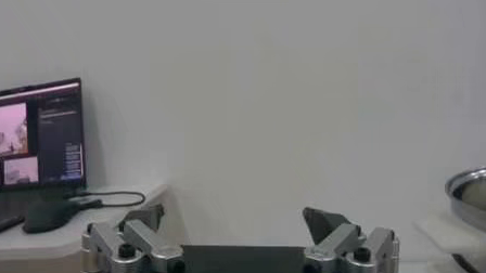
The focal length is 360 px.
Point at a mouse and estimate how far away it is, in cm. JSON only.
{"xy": [49, 215], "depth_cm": 55.5}
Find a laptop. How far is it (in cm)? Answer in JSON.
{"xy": [22, 158], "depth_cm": 85.6}
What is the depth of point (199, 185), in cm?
79.5
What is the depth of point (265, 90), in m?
0.749
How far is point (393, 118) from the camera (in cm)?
68.7
